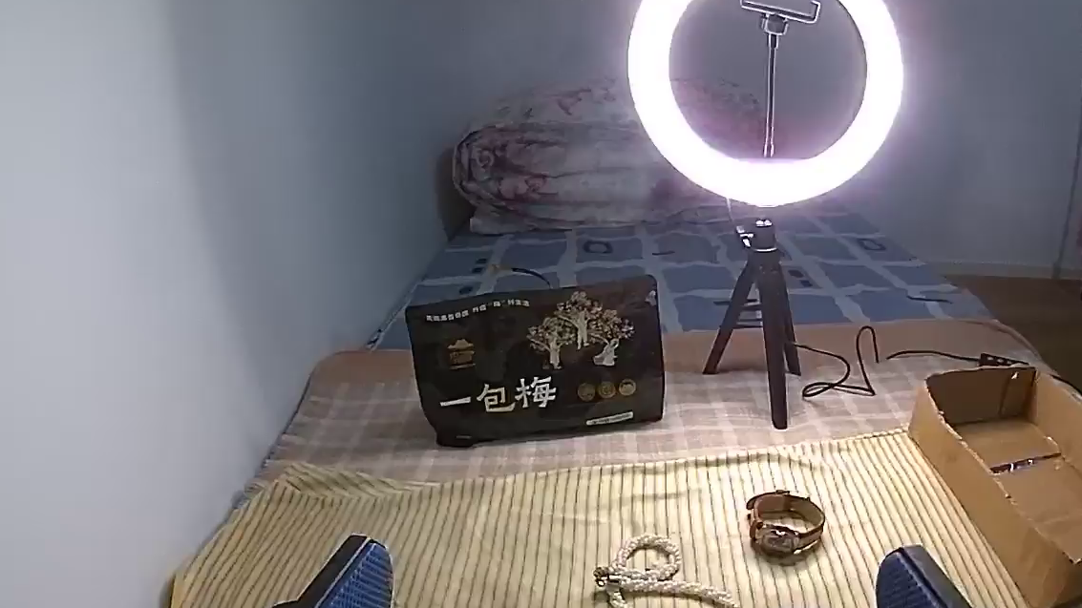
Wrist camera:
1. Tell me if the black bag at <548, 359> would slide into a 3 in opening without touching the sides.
No.
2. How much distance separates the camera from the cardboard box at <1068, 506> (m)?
Roughly 0.425 m.
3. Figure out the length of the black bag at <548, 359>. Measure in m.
Roughly 0.237 m.
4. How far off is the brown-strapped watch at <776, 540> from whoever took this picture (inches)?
Roughly 16.9 in.
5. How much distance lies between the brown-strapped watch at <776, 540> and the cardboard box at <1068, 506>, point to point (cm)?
Roughly 29.4 cm.
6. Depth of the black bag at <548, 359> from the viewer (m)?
Roughly 0.558 m.
